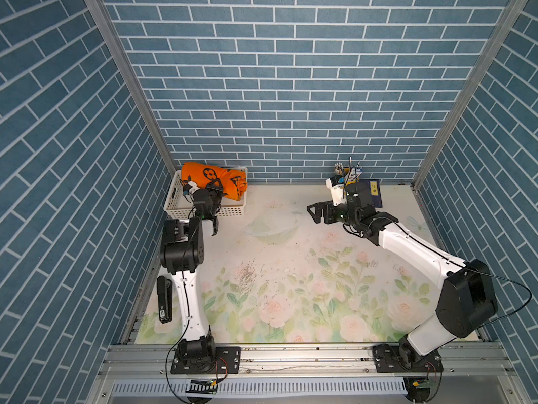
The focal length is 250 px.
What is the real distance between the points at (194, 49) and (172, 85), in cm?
16.2
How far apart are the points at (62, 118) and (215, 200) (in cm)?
48.3
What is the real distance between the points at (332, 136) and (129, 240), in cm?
87.6
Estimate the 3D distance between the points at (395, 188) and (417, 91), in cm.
46.3
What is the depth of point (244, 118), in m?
0.991
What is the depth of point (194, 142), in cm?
108.2
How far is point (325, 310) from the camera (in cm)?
84.8
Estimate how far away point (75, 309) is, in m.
0.648
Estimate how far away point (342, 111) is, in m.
0.974
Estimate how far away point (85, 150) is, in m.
0.681
